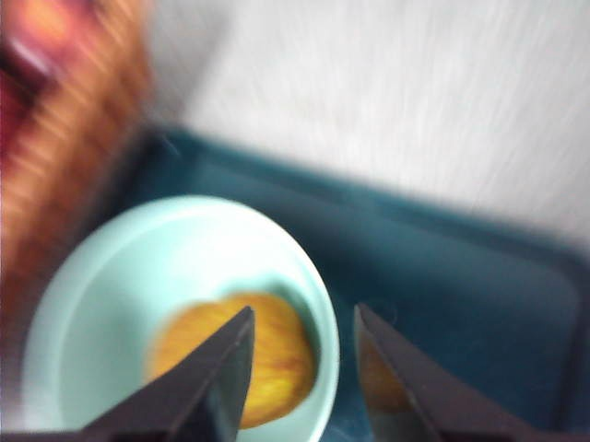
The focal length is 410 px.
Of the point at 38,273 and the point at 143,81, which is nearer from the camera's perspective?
the point at 38,273

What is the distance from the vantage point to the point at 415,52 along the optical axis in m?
0.248

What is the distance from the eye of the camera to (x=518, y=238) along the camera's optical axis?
0.198 metres

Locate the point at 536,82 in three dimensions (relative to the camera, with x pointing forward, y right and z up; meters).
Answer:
(0.227, 0.127, 0.075)

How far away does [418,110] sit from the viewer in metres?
0.236

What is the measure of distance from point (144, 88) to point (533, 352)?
26.8 cm

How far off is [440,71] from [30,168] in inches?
8.70

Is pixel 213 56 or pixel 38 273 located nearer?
pixel 38 273

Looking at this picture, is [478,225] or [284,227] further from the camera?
[284,227]

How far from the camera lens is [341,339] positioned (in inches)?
7.91

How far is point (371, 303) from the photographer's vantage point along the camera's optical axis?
0.665ft

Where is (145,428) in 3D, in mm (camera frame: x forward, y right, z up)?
(67, -25, -34)

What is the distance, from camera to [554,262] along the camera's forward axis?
192 millimetres

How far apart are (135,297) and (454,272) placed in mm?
151

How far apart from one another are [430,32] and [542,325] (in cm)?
17.5

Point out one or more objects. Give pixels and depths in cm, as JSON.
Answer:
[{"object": "golden fruit", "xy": [281, 368], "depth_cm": 16.2}, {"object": "bowl", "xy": [139, 267], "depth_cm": 18.9}]

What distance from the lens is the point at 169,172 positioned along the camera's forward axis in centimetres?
25.0

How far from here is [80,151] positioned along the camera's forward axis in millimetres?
233
